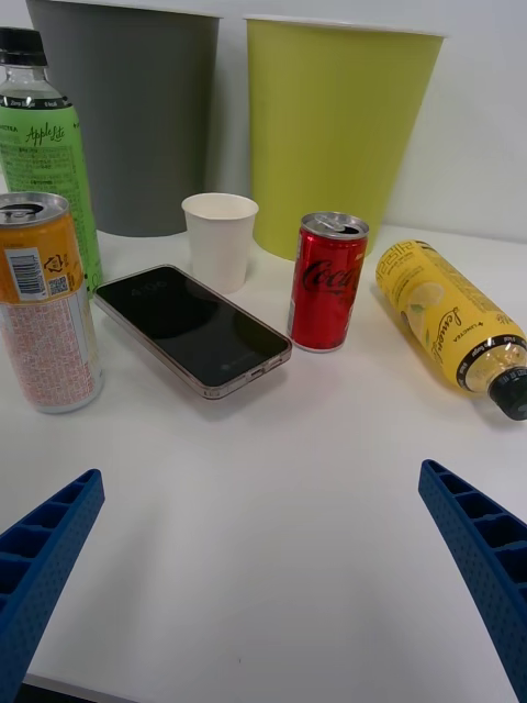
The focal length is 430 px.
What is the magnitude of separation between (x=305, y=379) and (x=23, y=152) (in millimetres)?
272

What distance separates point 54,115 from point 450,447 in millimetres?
369

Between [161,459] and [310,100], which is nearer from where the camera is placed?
[161,459]

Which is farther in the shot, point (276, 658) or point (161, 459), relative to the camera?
point (161, 459)

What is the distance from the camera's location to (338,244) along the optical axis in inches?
12.03

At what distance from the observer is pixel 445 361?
328mm

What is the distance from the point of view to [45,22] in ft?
1.313

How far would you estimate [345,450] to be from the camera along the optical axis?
283mm

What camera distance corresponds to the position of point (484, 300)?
0.332 m

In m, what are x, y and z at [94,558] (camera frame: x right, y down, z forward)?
(-0.084, 0.103, 0.214)

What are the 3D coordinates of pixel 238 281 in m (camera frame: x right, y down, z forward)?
(-0.023, -0.072, 0.438)

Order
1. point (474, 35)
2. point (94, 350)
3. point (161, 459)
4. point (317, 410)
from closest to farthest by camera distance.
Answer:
point (161, 459)
point (94, 350)
point (317, 410)
point (474, 35)

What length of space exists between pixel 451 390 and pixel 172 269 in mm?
257

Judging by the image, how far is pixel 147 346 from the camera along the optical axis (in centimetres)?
29.9

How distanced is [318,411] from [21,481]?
0.193m

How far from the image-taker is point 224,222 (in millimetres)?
374

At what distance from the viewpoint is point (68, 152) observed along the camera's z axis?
328 mm

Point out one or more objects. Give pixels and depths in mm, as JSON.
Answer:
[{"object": "gray bin", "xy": [127, 115], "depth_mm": 437}, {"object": "light green bin", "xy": [334, 132], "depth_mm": 412}]
